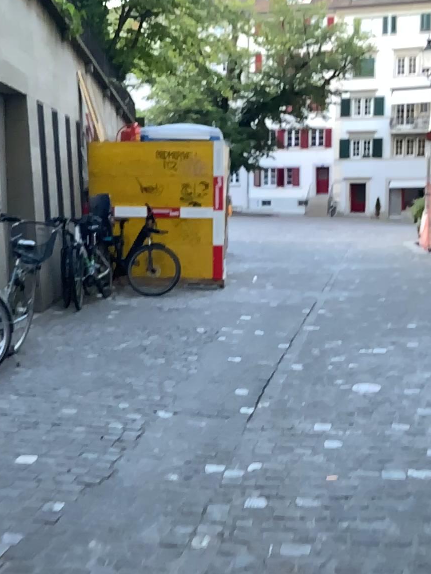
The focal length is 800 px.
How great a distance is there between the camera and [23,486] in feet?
11.5

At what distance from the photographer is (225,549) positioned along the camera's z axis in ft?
9.66

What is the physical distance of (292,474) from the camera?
12.2 feet

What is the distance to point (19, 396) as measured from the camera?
5021mm

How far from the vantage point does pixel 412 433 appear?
4.26m

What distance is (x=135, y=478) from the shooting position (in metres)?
3.67

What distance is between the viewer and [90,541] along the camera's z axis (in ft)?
9.76
